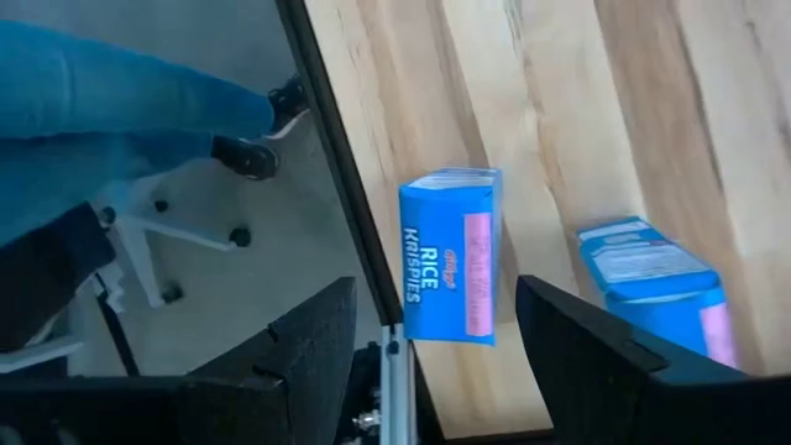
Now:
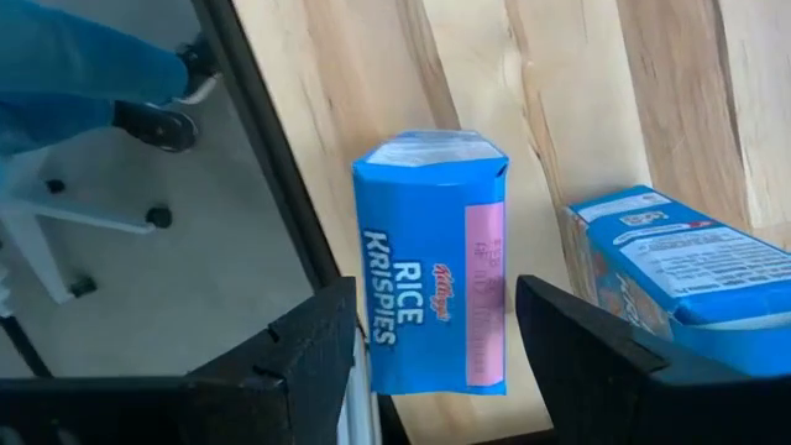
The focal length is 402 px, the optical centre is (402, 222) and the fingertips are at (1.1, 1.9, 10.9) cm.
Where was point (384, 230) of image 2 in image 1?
[416, 227]
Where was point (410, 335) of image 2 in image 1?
[430, 296]
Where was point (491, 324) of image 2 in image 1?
[482, 292]
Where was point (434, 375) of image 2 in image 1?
[444, 326]
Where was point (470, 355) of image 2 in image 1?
[468, 313]
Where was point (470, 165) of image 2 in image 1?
[472, 189]
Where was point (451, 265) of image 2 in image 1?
[456, 251]
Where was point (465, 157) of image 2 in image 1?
[470, 185]
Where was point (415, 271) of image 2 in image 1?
[434, 254]
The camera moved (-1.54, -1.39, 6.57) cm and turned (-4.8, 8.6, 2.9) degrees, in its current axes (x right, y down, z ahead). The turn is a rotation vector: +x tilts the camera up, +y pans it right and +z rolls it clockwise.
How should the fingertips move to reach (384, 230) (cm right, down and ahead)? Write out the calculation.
In image 1: (416, 227)
Lens distortion: small
Corrected for the turn = (416, 227) rotated by (4.8, -8.6, -2.9) degrees = (355, 194)
Parallax in y = 194 - 230 = -36 px
Pixels from centre = 194 - 222 = -28 px
Depth = (focal length · move down - pixels from centre · move ahead) / parallax = (402 · (-1.39) - (-28) · 6.57) / (-36) = (-558.78 - (-183.96)) / (-36) = -374.82 / (-36) = 10.4 cm
Right of the camera = (x - centre x) · depth / focal length = (384 - 402) · 10.4 / 402 = -0.5 cm
Down from the camera = (y - centre y) · depth / focal length = (230 - 222) · 10.4 / 402 = 0.2 cm
Offset = (right, down, depth) - fingertips = (-0.5, 0.2, 10.4) - (1.1, 1.9, 10.9) = (-1.6, -1.7, -0.5) cm
Between the fingers? maybe
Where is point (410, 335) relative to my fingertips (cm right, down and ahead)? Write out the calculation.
In image 1: (430, 296)
Lens distortion: small
Corrected for the turn = (430, 296) rotated by (4.8, -8.6, -2.9) degrees = (372, 262)
Parallax in y = 262 - 335 = -73 px
Pixels from centre = 262 - 222 = 40 px
Depth = (focal length · move down - pixels from centre · move ahead) / parallax = (402 · (-1.39) - 40 · 6.57) / (-73) = (-558.78 - 262.8) / (-73) = -821.58 / (-73) = 11.3 cm
Right of the camera = (x - centre x) · depth / focal length = (410 - 402) · 11.3 / 402 = 0.2 cm
Down from the camera = (y - centre y) · depth / focal length = (335 - 222) · 11.3 / 402 = 3.2 cm
Offset = (right, down, depth) - fingertips = (0.2, 3.2, 11.3) - (1.1, 1.9, 10.9) = (-0.9, 1.3, 0.4) cm
Between the fingers? maybe
